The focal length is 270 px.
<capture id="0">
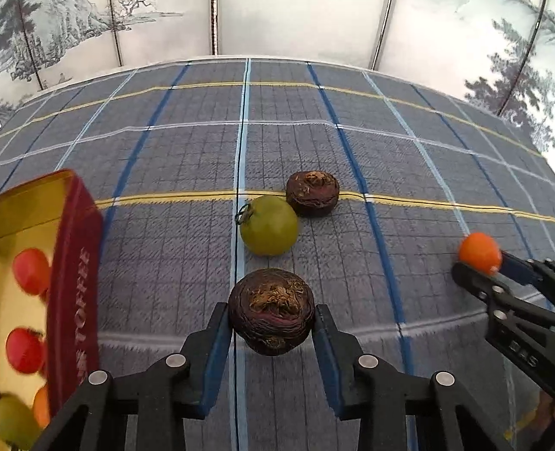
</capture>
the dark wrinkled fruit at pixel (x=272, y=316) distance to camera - 10.1 cm
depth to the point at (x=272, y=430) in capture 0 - 10.7 cm
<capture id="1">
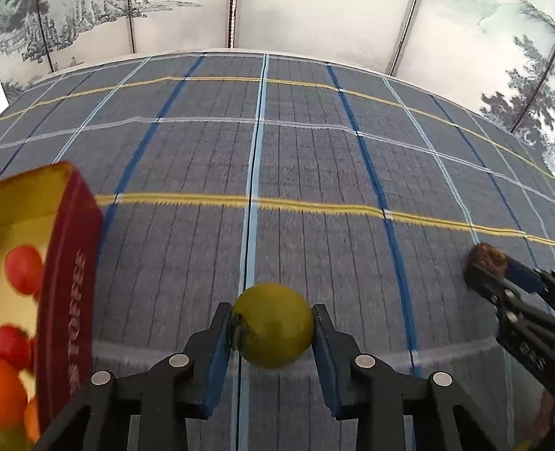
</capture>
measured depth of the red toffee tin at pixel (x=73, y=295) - 10.7 cm
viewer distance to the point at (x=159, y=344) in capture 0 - 12.9 cm
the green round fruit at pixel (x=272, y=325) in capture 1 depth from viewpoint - 9.6 cm
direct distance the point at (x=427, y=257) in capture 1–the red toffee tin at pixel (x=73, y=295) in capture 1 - 23.4 cm
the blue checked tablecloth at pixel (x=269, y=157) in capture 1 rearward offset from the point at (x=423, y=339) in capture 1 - 7.8 cm
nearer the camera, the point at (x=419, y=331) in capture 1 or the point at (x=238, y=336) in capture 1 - the point at (x=238, y=336) in capture 1
